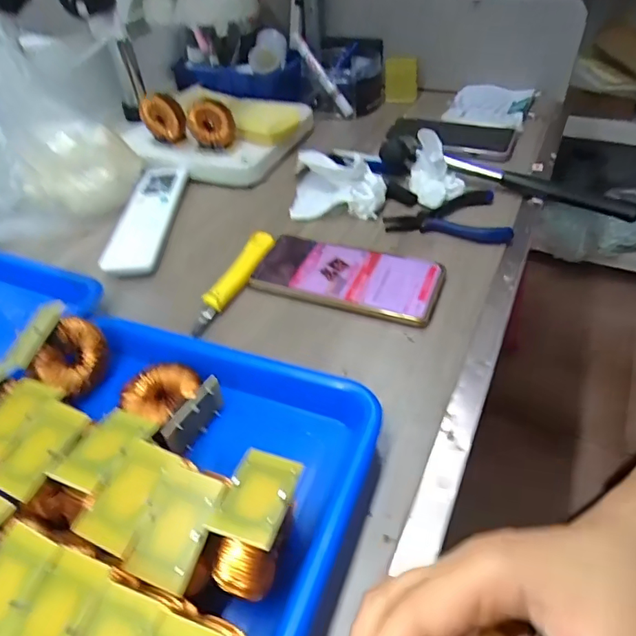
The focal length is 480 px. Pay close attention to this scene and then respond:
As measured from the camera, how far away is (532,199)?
19.95 inches

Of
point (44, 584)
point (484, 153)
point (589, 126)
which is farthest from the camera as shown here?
point (589, 126)

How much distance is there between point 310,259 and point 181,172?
0.760 feet

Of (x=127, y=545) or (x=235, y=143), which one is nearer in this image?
(x=127, y=545)

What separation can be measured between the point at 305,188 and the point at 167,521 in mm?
400

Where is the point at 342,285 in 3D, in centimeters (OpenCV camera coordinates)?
(2.1, -2.8, 41.6)

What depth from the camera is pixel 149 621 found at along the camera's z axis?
7.57 inches

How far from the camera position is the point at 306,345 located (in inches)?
15.25

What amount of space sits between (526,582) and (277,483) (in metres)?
0.117

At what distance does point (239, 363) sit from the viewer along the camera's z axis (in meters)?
0.338

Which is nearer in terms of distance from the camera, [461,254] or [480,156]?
[461,254]

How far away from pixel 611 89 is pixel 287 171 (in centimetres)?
99.8

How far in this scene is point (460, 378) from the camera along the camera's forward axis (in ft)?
1.149

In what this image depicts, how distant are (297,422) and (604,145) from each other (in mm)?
1232

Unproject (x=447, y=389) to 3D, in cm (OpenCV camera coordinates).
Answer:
(9.2, 5.1, 34.4)

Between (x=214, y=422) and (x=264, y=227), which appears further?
(x=264, y=227)

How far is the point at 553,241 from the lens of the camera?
1338mm

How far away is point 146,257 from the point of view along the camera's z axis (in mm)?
449

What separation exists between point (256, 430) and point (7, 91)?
399 millimetres

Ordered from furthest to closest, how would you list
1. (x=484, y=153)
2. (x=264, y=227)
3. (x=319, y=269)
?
(x=484, y=153) > (x=264, y=227) > (x=319, y=269)

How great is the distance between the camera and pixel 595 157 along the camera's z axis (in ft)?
4.087

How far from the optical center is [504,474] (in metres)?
1.056

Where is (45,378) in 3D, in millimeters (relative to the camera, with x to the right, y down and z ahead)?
(-183, 41, 324)
